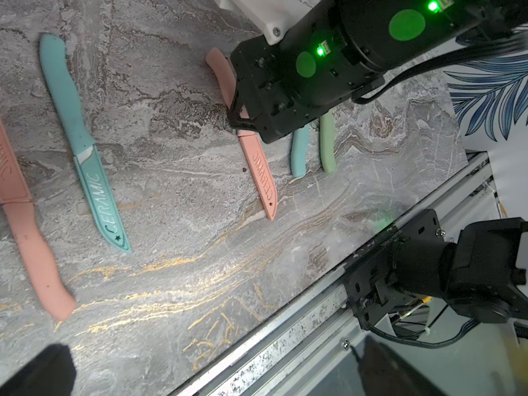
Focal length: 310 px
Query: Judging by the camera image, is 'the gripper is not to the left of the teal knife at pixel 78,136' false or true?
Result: True.
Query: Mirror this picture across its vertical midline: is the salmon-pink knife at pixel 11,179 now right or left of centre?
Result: Right.
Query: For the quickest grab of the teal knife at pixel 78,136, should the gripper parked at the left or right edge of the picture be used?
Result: Left.
